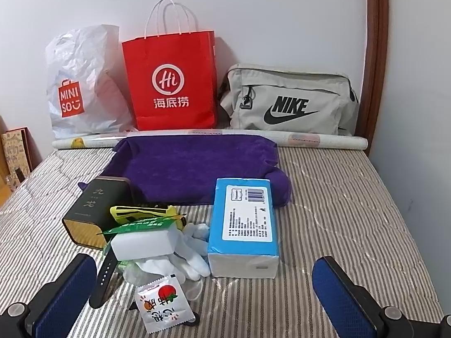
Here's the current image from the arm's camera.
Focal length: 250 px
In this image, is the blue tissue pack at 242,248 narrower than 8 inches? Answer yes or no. Yes
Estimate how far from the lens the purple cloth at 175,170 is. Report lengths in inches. The camera is 21.5 inches from the purple cloth at 175,170.
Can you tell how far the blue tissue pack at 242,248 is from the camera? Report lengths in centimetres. The camera is 30.1 centimetres from the blue tissue pack at 242,248.
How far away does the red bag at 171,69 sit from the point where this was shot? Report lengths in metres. I'd say 0.597 metres.
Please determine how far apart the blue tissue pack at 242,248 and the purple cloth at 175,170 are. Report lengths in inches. Close to 11.4 inches.
